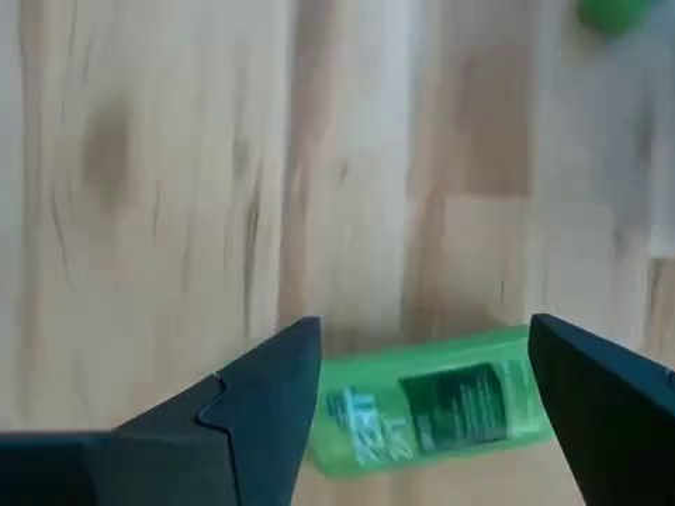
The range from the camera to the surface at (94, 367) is 17.4 centimetres.
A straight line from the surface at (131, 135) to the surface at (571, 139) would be 15.6 centimetres long.
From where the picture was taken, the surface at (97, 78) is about 17.2 centimetres away.
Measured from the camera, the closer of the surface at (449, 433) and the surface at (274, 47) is the surface at (449, 433).
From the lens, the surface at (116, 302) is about 17.2 centimetres away.
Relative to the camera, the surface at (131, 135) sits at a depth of 17.1 centimetres.
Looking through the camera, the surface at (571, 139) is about 15.0 centimetres away.
